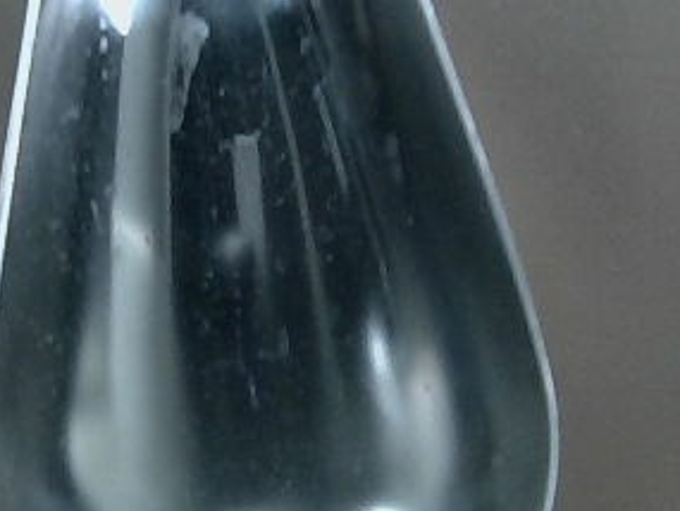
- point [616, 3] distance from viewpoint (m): 0.23
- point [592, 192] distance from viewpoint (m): 0.23
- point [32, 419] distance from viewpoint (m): 0.20
